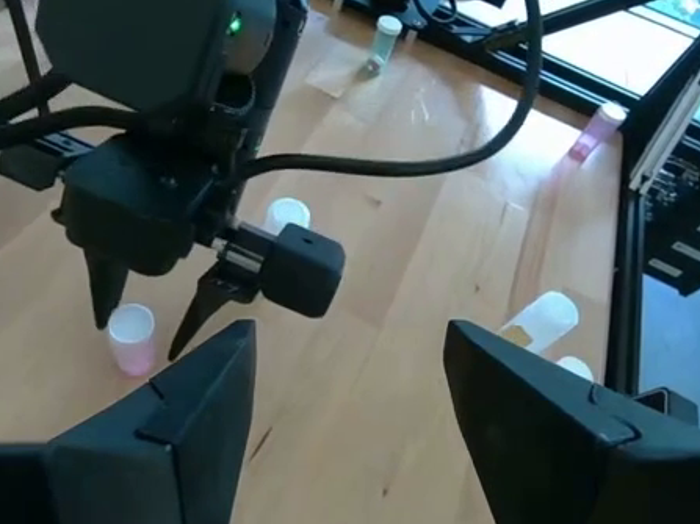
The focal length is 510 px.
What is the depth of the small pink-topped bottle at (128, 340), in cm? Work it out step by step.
True span ≈ 2.6 cm
Opposite edges: (107, 340), (152, 340)
Span in pixels = 152 − 107 = 45 px
Depth = focal length × true span ÷ span in pixels = 510 × 2.6 ÷ 45 = 29.5 cm
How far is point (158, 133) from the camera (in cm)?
22.2
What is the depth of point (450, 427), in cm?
37.7
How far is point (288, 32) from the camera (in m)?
0.234
